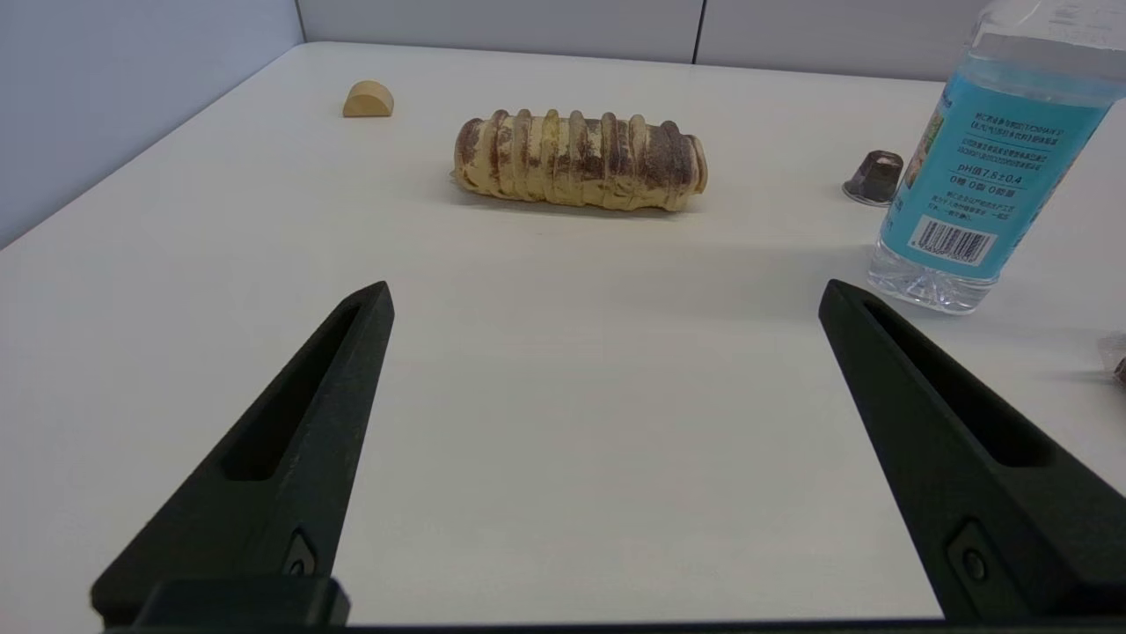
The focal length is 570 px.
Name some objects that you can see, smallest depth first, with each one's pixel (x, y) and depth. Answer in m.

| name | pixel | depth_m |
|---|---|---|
| clear plastic bottle | [1034, 80] | 0.218 |
| brown ridged cylinder | [608, 162] | 0.330 |
| brown coffee capsule | [874, 183] | 0.367 |
| wooden half-round block | [366, 98] | 0.435 |

